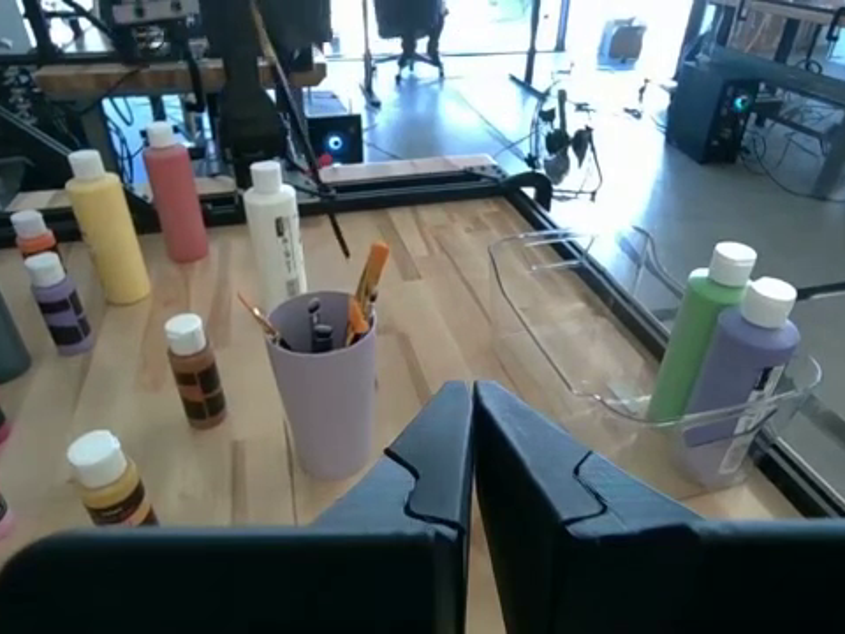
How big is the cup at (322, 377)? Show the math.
Physical span ≈ 14.3 cm
Opposite edges: (322, 291), (322, 478)
Apparent span = 478 - 291 = 187 px
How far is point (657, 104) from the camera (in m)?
4.024
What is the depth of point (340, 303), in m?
0.415
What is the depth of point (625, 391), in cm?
52.5
